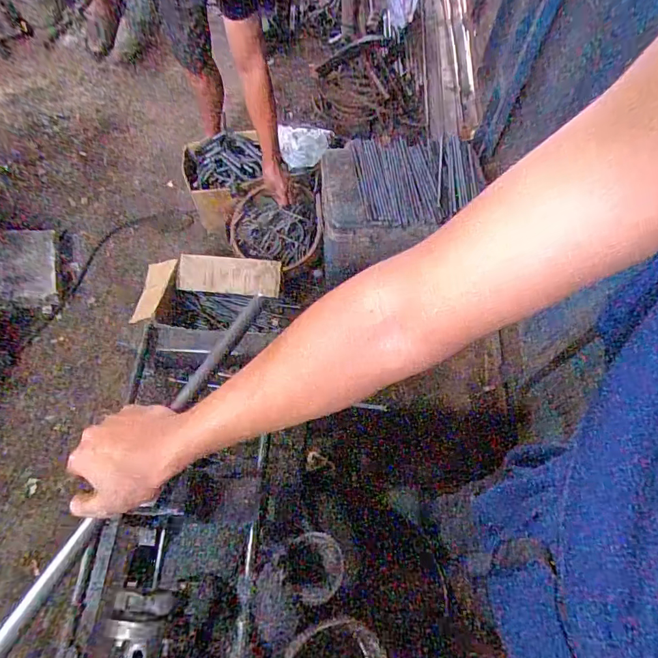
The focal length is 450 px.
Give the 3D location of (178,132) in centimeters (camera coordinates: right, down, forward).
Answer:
(-68.0, -89.0, 202.8)

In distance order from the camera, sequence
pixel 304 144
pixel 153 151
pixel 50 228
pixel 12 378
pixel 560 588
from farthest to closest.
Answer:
pixel 153 151 → pixel 304 144 → pixel 50 228 → pixel 12 378 → pixel 560 588

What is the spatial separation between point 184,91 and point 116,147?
38.3 centimetres

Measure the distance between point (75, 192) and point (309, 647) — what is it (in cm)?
177.8

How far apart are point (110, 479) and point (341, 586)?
345 mm

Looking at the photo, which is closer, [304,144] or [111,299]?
[111,299]

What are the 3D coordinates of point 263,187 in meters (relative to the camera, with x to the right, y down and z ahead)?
(-0.218, -0.472, 1.490)

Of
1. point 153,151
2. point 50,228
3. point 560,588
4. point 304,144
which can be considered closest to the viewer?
point 560,588

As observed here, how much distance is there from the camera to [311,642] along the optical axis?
552 millimetres

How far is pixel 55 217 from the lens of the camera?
5.225 feet

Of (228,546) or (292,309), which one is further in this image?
(292,309)

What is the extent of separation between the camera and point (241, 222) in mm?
1525

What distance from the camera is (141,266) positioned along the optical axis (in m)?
1.624

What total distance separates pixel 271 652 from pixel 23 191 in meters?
1.665

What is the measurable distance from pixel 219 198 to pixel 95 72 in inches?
44.00

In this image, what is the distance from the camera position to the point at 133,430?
0.410 metres

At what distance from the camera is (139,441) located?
40.6cm

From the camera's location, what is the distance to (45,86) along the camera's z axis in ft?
7.282

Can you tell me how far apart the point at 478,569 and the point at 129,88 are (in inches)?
86.49

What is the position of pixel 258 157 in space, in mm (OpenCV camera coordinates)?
(-251, -615, 1603)

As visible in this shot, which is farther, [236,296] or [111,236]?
[111,236]

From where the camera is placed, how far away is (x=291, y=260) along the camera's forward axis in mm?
1480

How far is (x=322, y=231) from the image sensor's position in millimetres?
1451
